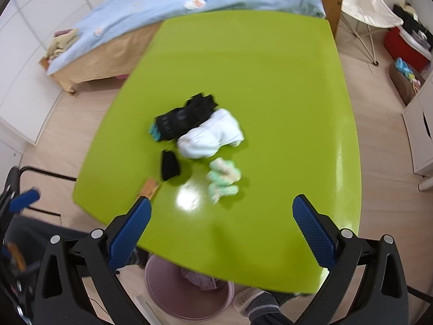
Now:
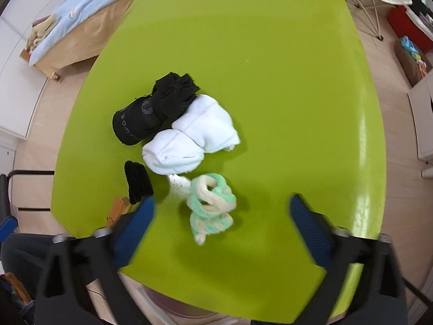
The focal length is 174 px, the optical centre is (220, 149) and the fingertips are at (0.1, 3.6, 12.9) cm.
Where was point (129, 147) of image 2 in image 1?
[163, 142]
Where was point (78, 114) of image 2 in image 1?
[112, 119]
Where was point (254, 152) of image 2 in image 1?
[253, 148]
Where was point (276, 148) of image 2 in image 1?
[269, 145]
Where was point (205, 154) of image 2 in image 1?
[220, 145]
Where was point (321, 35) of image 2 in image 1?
[308, 67]
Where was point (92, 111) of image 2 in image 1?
[127, 118]
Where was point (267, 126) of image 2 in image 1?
[262, 131]
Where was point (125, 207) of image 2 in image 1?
[156, 186]
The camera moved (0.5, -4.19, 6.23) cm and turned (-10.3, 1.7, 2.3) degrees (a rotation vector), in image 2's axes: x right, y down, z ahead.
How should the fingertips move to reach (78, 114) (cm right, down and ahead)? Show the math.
In image 1: (112, 119)
Lens distortion: too large to triangulate
Depth by eye ≈ 19.4 cm
Right of the camera ≈ -21.8 cm
Down from the camera ≈ -5.4 cm
From the fingertips = (right, down, depth) - fingertips = (-21.8, -5.4, 19.4) - (0.1, 3.6, 12.9) = (-21.9, -9.0, 6.5) cm
Would the fingertips close on that exact spot? no
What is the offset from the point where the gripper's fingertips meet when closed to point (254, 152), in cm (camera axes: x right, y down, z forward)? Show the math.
In image 1: (253, 148)
Lens distortion: small
With the camera's turn undone = (253, 148) rotated by (10.3, -1.7, -2.3) degrees = (248, 115)
Shift in y = 115 - 152 = -37 px
Pixels from centre = 115 - 149 = -34 px
Depth = (focal length × move down - pixels from centre × move ahead) / shift = (174 × (-4.19) - (-34) × 6.23) / (-37) = (-729.06 - (-211.82)) / (-37) = -517.24 / (-37) = 14.0 cm
Right of the camera = (x - centre x) × depth / focal length = (254 - 220) × 14.0 / 174 = 2.7 cm
Down from the camera = (y - centre y) × depth / focal length = (152 - 149) × 14.0 / 174 = 0.2 cm
From the fingertips = (right, down, depth) - fingertips = (2.7, 0.2, 14.0) - (0.1, 3.6, 12.9) = (2.6, -3.4, 1.1) cm
Would the fingertips close on that exact spot? no
